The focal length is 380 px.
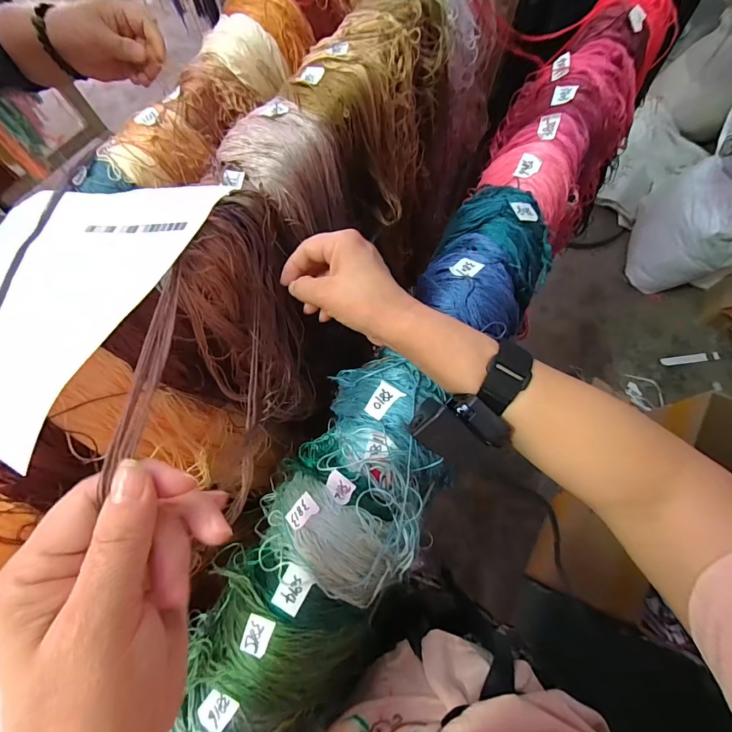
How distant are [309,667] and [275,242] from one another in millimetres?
318

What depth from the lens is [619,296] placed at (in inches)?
49.13

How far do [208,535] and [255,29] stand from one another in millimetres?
519

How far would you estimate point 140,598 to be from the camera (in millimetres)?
133

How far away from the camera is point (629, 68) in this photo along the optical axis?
1.206 feet

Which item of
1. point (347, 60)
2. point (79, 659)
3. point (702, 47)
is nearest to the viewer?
point (79, 659)

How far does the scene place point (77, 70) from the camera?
447mm

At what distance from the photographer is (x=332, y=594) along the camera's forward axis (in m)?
0.271

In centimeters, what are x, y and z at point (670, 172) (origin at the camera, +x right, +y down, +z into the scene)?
(103.0, -65.6, 128.0)

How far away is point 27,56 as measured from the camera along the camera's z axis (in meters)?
0.456

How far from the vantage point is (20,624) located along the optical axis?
12.0 centimetres

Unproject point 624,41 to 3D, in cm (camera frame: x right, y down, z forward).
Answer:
(24.9, -31.2, 36.4)

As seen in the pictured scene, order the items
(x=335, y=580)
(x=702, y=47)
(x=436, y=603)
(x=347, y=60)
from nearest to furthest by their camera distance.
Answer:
1. (x=335, y=580)
2. (x=347, y=60)
3. (x=436, y=603)
4. (x=702, y=47)

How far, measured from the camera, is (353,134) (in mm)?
342

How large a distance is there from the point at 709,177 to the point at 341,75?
1125 mm

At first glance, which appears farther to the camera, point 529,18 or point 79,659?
point 529,18

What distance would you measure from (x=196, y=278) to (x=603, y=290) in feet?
4.433

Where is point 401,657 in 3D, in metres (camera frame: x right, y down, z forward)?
(0.035, 0.287, 0.372)

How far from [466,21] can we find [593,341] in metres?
1.129

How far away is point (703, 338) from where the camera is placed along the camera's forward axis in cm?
118.3

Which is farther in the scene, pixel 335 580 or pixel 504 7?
pixel 504 7

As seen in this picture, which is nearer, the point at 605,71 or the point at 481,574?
the point at 605,71

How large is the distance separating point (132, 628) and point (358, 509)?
166 millimetres
